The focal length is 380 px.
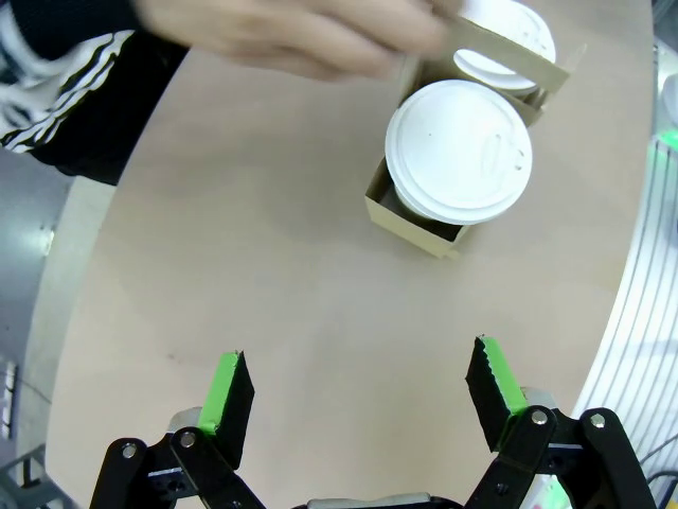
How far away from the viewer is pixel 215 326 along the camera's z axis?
0.40m

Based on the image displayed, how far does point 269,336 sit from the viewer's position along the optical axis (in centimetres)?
39.1

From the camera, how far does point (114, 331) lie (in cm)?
41.7

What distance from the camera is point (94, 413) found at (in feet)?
1.35

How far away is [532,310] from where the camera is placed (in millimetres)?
358

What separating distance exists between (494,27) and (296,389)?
1.221 feet

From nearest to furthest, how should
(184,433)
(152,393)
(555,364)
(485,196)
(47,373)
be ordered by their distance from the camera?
1. (184,433)
2. (485,196)
3. (555,364)
4. (152,393)
5. (47,373)

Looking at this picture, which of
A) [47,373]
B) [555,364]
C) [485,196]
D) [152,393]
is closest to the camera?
[485,196]

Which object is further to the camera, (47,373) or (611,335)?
(47,373)

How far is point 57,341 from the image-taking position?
145.3cm

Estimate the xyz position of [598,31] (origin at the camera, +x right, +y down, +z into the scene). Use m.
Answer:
(0.361, -0.318, 0.378)

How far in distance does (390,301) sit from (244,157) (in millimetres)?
227

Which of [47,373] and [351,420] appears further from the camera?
[47,373]

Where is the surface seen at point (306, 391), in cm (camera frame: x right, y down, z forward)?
(-3.3, 13.5, 37.9)

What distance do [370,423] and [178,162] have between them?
14.50 inches

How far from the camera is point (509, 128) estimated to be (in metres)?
0.21

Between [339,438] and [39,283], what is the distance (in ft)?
6.14

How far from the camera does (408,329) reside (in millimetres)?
373

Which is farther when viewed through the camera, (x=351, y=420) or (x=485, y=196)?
(x=351, y=420)

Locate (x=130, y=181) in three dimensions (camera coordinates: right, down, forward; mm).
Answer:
(-266, -100, 436)

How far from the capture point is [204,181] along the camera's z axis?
0.42 meters

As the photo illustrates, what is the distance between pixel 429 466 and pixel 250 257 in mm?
291

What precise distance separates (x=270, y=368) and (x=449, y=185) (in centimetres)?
26.8
